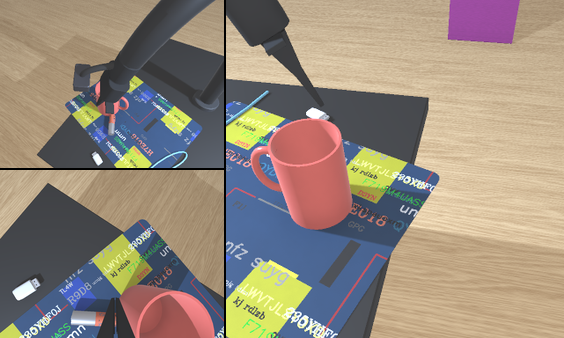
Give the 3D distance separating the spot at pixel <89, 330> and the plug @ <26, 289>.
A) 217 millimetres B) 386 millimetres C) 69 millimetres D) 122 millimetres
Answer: D
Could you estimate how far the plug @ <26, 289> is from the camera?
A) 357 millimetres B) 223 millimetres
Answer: B
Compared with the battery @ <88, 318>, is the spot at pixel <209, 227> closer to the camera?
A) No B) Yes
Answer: A
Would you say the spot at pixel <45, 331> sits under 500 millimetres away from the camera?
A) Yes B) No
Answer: A
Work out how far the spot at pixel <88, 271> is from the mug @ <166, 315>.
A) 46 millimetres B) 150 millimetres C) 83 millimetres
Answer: B
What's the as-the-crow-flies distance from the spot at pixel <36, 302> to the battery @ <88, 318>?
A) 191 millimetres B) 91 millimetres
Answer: B
